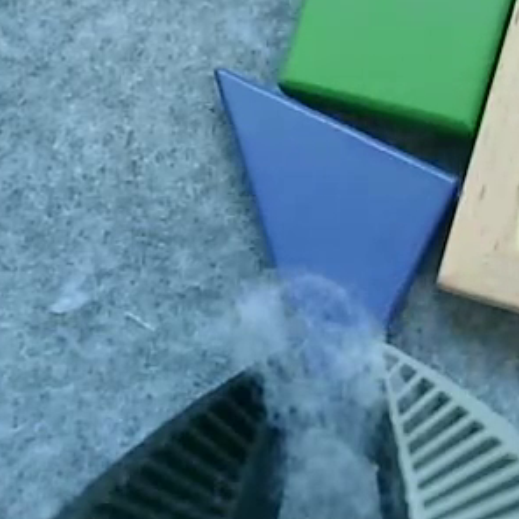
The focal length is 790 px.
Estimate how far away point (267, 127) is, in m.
0.134
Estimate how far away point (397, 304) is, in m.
0.129
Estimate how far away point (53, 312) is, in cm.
14.1
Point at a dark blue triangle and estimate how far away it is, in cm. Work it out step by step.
Position in the image: (341, 190)
Edge pixels: (273, 261), (341, 124)
Size in pixels = sqrt((341 - 273)**2 + (261 - 124)**2) = 153 px
Actual size ~ 2.5 cm
Depth = focal length * actual size / size in pixels = 790 * 2.5 / 153 = 12.9 cm
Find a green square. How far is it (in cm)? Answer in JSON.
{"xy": [405, 11], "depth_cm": 13.3}
